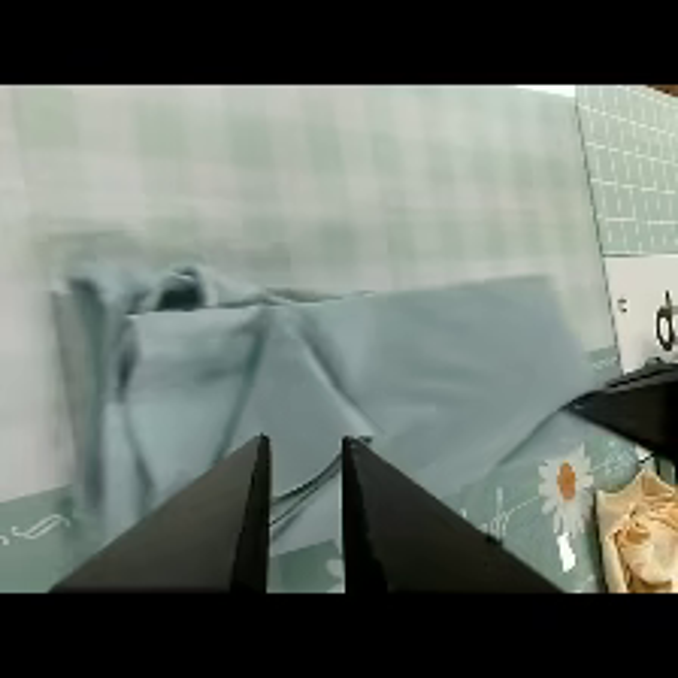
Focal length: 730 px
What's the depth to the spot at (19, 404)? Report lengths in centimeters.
about 39.5 cm
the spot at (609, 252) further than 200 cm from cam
no
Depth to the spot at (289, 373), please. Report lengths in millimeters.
about 525 mm
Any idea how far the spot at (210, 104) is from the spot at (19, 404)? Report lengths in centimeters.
about 24.9 cm
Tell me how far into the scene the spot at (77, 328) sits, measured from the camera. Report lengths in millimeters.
about 423 mm
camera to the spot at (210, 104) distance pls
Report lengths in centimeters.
about 51.0 cm
